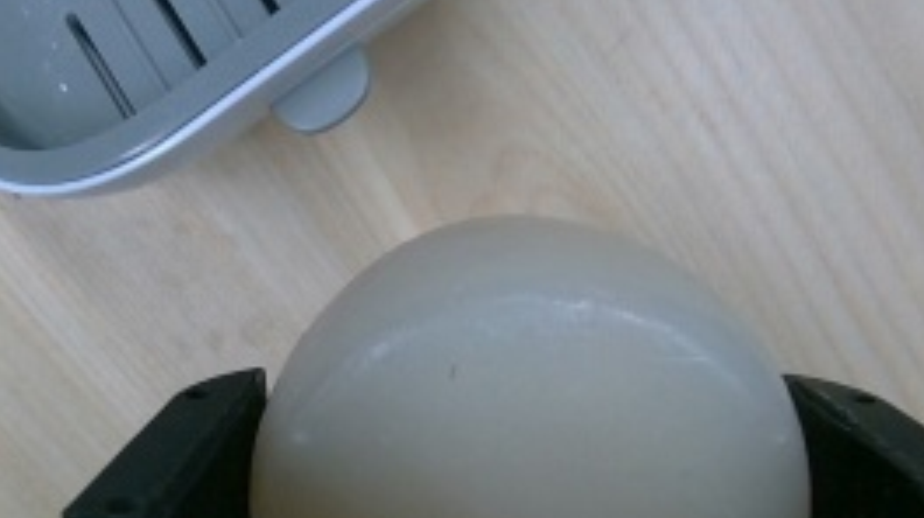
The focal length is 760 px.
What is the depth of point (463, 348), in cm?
7.1
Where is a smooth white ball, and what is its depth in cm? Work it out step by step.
Location: (533, 484)
Edges: (253, 484), (806, 484)
Size in the image = 806 - 253 = 553 px
Real size ≈ 5.8 cm
Distance from the camera = focal length * real size / size in the image = 760 * 5.8 / 553 = 8.0 cm
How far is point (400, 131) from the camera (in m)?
0.18
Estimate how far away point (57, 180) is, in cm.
13.0
